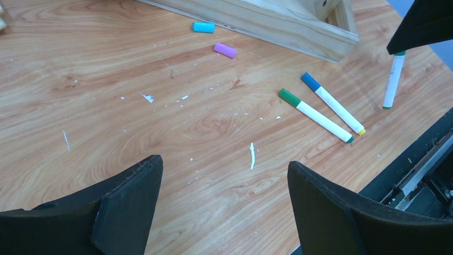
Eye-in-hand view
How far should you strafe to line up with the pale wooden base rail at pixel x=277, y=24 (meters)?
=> 0.071m to the right.
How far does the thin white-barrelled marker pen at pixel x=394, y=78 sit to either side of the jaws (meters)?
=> 0.229m to the right.
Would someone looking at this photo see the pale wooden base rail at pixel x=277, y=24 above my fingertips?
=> Yes.
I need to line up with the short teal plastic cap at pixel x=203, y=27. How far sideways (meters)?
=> 0.035m to the left.
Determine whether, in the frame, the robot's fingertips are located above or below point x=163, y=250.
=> Above.
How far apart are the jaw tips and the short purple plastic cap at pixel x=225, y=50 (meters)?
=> 0.234m.
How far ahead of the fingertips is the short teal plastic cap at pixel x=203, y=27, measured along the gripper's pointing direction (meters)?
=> 0.254m.
